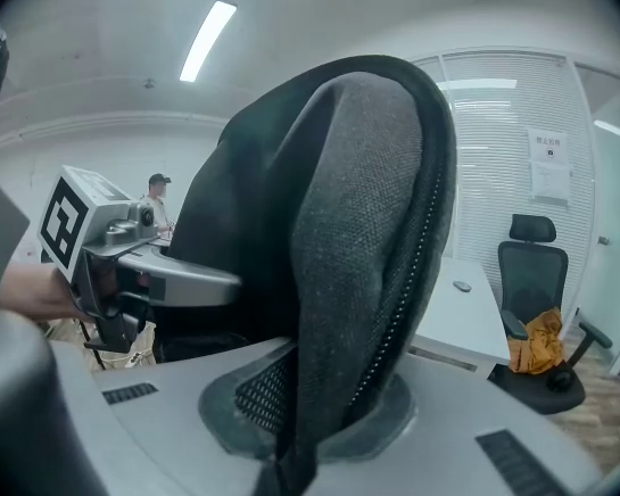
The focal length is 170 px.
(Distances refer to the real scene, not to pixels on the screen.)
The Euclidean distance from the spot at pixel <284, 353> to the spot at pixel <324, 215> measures 0.07 m.
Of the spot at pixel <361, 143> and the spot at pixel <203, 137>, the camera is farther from the spot at pixel <203, 137>.
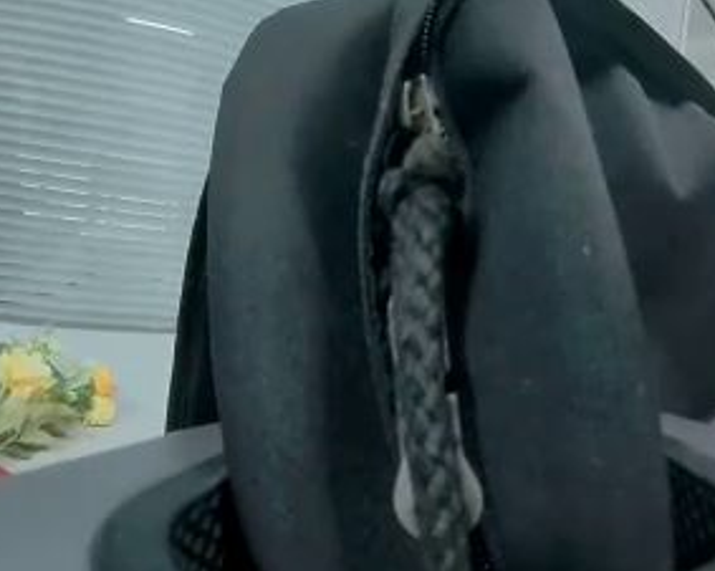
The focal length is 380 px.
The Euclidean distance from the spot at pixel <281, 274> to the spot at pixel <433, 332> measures 0.03 m.
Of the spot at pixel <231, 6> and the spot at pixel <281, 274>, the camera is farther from the spot at pixel <231, 6>.
